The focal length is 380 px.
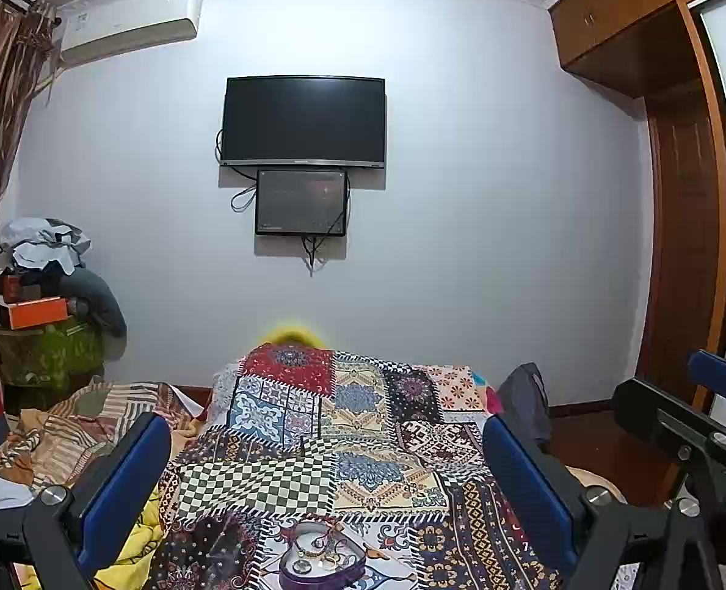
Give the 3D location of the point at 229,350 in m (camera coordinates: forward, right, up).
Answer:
(1.704, -0.634, -0.263)

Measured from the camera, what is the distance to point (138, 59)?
1.428 meters

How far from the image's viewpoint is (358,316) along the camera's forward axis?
1748 millimetres

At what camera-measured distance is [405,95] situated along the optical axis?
5.309 feet

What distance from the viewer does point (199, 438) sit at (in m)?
0.712

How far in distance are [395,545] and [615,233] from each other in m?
2.158

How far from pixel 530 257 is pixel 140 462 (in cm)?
196.2

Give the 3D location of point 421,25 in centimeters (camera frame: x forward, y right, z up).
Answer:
(156.9, 33.6, 139.7)

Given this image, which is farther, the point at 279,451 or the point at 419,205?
the point at 419,205

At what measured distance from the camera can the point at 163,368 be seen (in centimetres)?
167.4

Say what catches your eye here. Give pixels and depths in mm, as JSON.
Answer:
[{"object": "purple heart-shaped jewelry box", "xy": [323, 573], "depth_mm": 333}, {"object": "yellow blanket", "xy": [130, 564], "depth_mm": 361}, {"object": "TV", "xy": [304, 121], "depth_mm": 1525}, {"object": "patchwork bedspread", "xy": [375, 466], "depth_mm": 572}]

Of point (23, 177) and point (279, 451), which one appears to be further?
point (23, 177)

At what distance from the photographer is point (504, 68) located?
1646 millimetres

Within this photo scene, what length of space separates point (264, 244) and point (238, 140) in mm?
491

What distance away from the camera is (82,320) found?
1.386 m

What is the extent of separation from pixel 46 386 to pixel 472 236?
2.092 meters

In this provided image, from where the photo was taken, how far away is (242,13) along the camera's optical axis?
1.458 meters

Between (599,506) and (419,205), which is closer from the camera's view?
(599,506)
